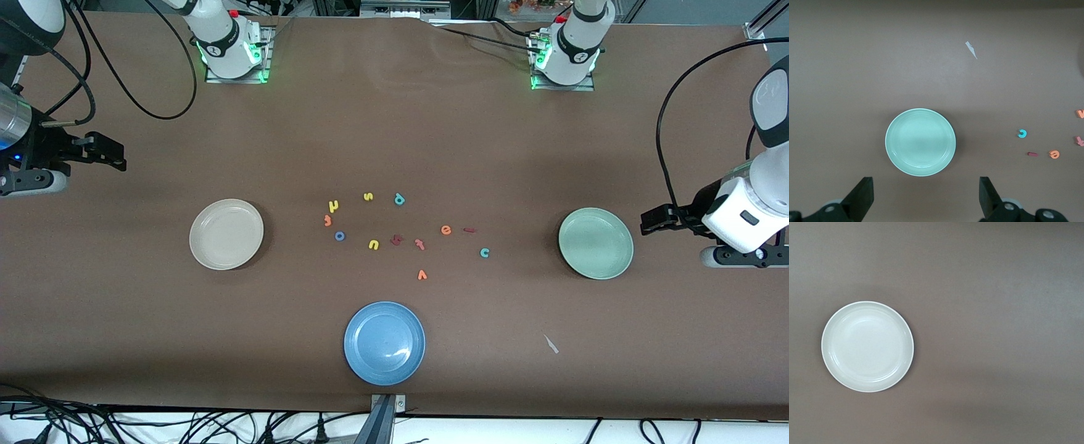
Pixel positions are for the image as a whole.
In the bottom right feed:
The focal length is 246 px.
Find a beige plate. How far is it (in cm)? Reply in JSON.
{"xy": [867, 345], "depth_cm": 54.6}
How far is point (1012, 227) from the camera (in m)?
0.500
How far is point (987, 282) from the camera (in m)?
0.524
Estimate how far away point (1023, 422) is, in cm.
59.7
